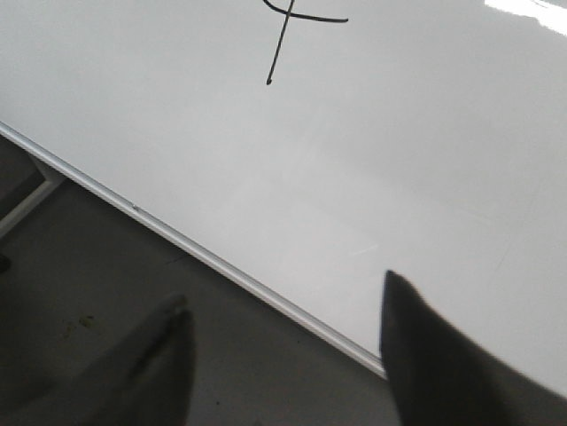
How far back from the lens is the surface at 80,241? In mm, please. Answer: 1250mm
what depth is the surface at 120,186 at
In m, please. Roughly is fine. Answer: 0.51m
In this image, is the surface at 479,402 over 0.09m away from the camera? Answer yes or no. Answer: no
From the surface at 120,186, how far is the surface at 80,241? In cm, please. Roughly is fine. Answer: 84cm
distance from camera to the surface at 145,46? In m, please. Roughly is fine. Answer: 0.43m
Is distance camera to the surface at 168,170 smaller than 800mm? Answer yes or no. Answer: yes
